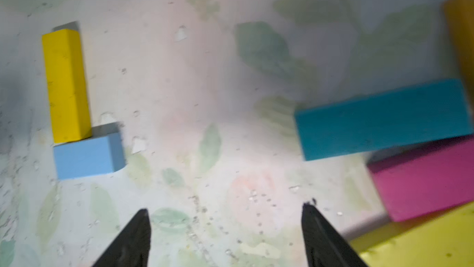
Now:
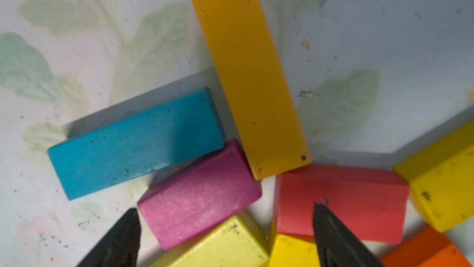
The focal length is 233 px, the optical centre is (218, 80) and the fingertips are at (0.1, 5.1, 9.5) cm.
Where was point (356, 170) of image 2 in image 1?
out of view
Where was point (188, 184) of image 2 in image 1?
[431, 162]
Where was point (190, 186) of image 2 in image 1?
[433, 165]
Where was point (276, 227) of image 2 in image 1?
out of view
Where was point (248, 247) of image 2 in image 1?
out of view
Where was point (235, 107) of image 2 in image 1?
out of view
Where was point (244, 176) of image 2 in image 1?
out of view
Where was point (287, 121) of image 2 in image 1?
out of view
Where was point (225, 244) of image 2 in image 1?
[464, 227]
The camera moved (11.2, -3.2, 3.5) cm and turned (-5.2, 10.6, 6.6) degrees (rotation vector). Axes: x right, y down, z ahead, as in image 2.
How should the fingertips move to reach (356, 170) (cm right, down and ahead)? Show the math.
Match in image 1: out of view, so can't triangulate
Estimated depth ≈ 12.2 cm
Right of the camera ≈ 7.2 cm
Down from the camera ≈ 4.4 cm
From the fingertips = (right, down, depth) - fingertips = (7.2, 4.4, 12.2) - (0.1, 5.1, 9.5) = (7.1, -0.7, 2.7) cm
Between the fingers? no
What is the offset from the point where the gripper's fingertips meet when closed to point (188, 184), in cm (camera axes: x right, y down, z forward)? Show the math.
Match in image 1: (431, 162)
Lens distortion: small
With the camera's turn undone = (431, 162) rotated by (5.2, -10.6, -6.6) degrees = (365, 111)
Parallax in x = 365 - 188 = 177 px
Pixels from centre = 365 - 218 = 147 px
Depth = (focal length · move right - pixels from centre · move ahead) / parallax = (233 · 11.2 - 147 · 3.5) / 177 = (2609.6 - 514.5) / 177 = 2095.1 / 177 = 11.8 cm
Right of the camera ≈ -1.6 cm
Down from the camera ≈ 4.9 cm
From the fingertips = (right, down, depth) - fingertips = (-1.6, 4.9, 11.8) - (0.1, 5.1, 9.5) = (-1.7, -0.2, 2.3) cm
Between the fingers? no
